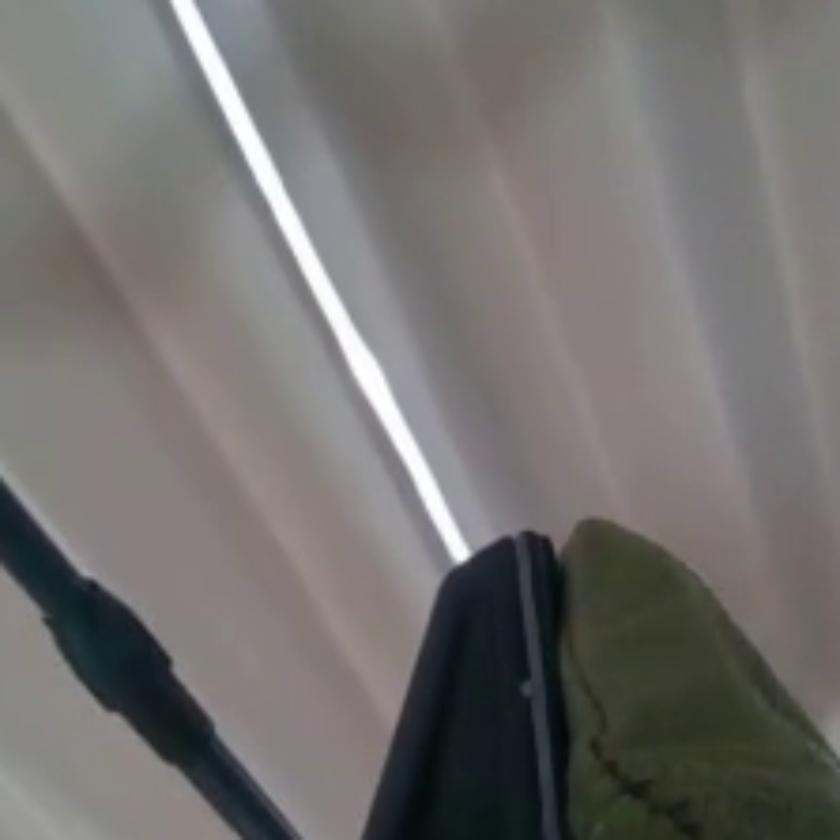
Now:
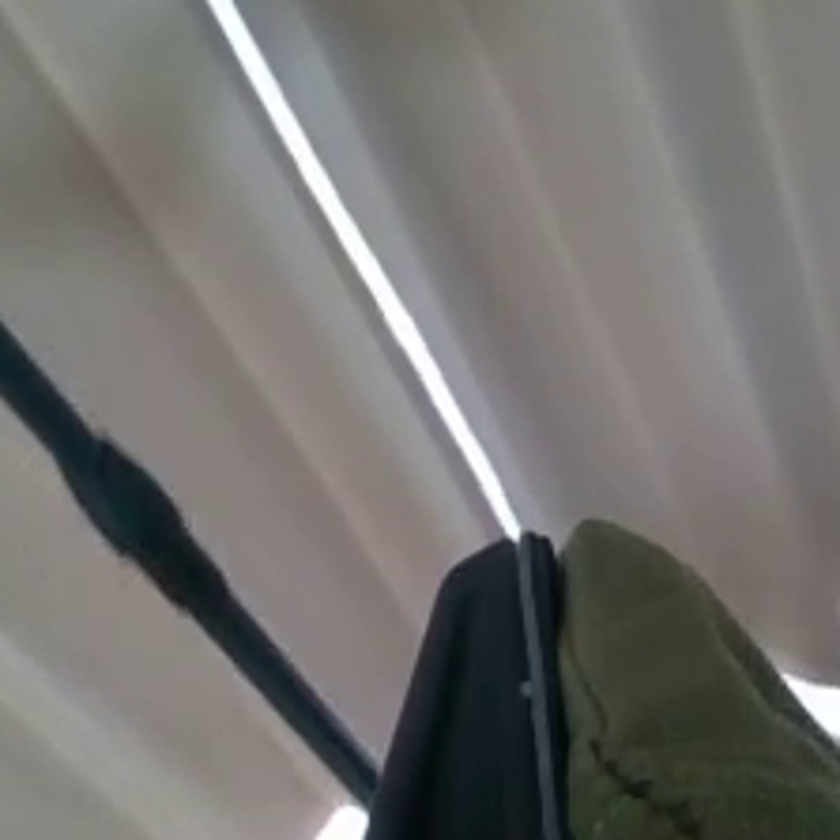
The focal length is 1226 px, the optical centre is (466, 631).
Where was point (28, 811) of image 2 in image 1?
out of view
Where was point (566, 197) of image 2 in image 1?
[574, 311]
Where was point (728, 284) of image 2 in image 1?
[734, 403]
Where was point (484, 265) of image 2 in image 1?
[485, 374]
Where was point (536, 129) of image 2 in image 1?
[548, 243]
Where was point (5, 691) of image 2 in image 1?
out of view
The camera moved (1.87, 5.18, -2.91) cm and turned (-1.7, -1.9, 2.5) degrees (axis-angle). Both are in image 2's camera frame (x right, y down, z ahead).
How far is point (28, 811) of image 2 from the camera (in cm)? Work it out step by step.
In image 1: out of view, so can't triangulate
Estimated depth ≈ 114.7 cm
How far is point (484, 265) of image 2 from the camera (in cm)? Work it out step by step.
In image 1: (485, 374)
Lens distortion: small
Corrected for the turn = (485, 374) rotated by (1.7, 1.9, -2.5) degrees = (514, 334)
Parallax in y = 334 - 265 = 69 px
Pixels from centre = 334 - 631 = -297 px
Depth = (focal length · move down - pixels from centre · move ahead) / parallax = (1226 · 5.18 - (-297) · (-2.91)) / 69 = (6350.68 - 864.27) / 69 = 5486.41 / 69 = 79.5 cm
